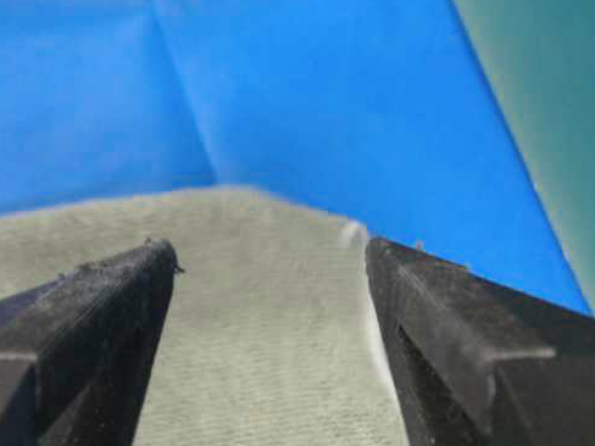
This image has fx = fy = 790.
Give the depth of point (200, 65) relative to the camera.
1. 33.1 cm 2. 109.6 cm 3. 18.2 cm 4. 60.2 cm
1.
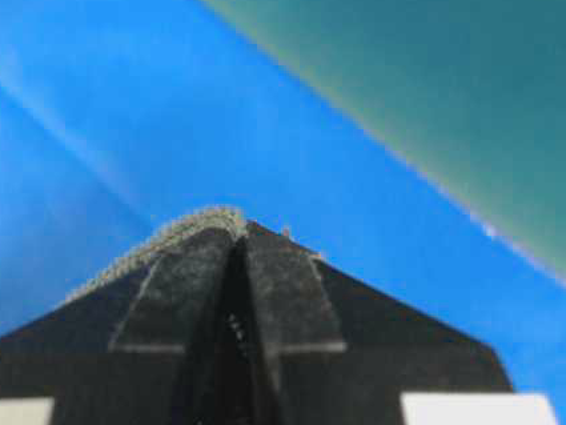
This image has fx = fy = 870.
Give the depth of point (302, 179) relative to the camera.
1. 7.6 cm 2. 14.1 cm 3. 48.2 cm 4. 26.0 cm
3.
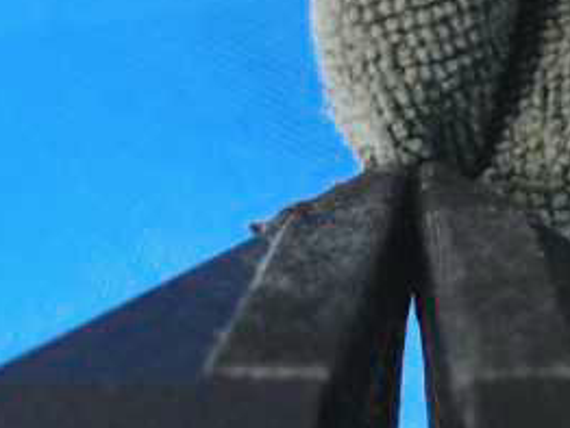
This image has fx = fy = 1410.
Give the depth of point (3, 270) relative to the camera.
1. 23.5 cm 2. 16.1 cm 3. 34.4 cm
1.
